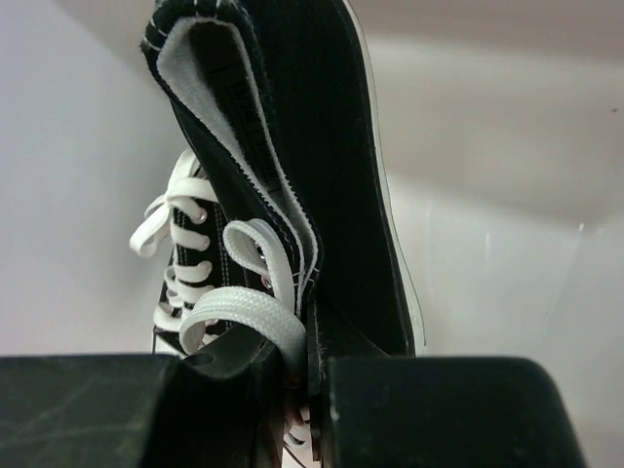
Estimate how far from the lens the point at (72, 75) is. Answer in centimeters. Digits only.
19.6
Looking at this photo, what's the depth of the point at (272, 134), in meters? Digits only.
0.102
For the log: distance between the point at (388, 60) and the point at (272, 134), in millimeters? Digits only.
182
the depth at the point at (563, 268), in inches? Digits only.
9.0
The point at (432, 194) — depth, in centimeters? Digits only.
25.1
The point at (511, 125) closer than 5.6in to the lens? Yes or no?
no
